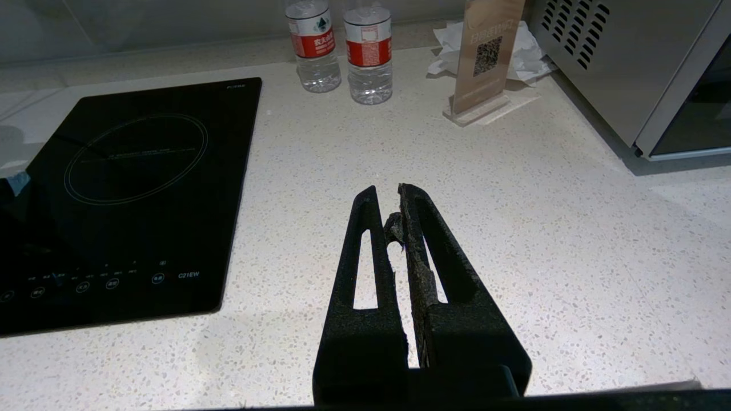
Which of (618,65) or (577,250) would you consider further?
(618,65)

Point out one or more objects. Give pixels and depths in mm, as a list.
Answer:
- QR code [485, 57]: 476 mm

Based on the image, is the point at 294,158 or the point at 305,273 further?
the point at 294,158

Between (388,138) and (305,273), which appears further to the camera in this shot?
(388,138)

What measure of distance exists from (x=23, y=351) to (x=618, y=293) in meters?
0.550

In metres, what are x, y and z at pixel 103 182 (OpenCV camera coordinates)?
(-0.346, -0.031, 0.479)

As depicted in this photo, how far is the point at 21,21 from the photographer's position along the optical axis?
603 millimetres

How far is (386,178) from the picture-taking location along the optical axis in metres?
0.453

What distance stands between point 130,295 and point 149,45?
494mm

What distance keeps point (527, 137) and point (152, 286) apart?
1.559 feet

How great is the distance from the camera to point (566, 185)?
42.9 centimetres

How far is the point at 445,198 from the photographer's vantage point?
42.4 centimetres

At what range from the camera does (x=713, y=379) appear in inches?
11.29

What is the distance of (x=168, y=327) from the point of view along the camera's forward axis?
34.2 cm

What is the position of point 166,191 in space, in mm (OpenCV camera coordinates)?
(-251, -19, 459)

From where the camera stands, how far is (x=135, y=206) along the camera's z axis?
446 mm

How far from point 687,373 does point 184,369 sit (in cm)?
41.3

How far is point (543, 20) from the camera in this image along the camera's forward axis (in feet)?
1.885
